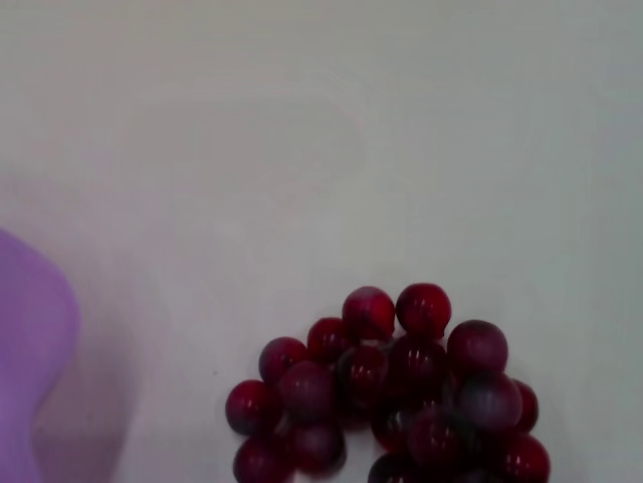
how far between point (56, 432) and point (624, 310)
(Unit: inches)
About 8.3 inches
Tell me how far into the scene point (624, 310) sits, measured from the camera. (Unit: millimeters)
About 233 millimeters
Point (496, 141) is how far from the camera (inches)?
About 10.9 inches
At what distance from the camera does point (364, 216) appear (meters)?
About 0.258 meters
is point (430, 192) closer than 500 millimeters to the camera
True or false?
True
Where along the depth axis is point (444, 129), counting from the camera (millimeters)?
About 281 millimeters
